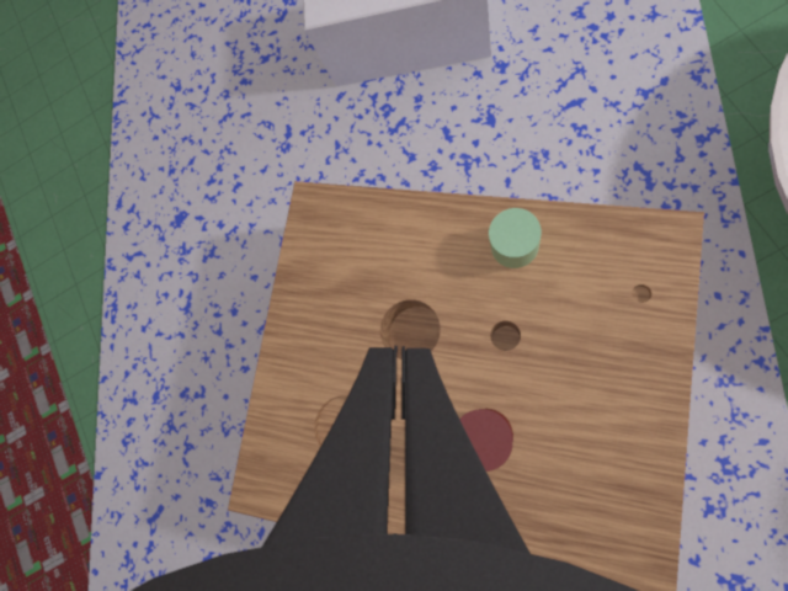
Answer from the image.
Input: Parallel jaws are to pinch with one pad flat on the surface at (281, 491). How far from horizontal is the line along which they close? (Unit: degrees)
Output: 90°.
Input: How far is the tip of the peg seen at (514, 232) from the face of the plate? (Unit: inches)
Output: 0.7in.
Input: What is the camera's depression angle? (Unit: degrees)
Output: 73°.
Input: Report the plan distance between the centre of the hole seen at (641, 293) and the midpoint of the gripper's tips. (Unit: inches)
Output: 3.3in.
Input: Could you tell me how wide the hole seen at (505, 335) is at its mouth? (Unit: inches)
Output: 0.5in.
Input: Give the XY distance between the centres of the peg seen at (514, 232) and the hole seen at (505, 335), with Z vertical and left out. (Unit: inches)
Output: 1.5in.
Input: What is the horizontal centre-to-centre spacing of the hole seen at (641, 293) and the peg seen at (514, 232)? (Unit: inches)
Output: 2.1in.
